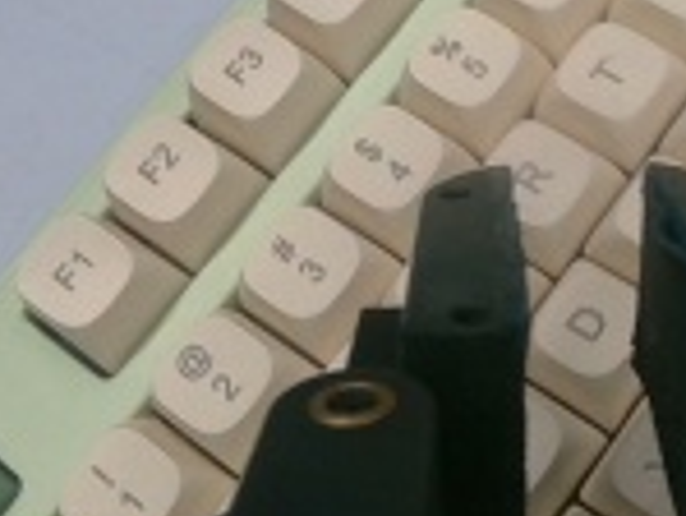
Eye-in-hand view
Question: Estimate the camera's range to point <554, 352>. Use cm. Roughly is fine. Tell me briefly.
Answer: The depth of point <554, 352> is 12 centimeters.

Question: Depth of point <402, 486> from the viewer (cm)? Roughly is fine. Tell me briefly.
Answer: The distance from the camera to point <402, 486> is 7 centimeters.

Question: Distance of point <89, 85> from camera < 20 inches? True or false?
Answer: True

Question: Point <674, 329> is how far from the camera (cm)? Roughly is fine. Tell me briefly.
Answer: Point <674, 329> appears at a camera distance of 9 centimeters.

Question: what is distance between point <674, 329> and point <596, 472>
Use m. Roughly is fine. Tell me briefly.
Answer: In the real scene, point <674, 329> and point <596, 472> are separated by 0.03 meters, point to point.

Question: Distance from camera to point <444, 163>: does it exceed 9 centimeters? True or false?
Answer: True

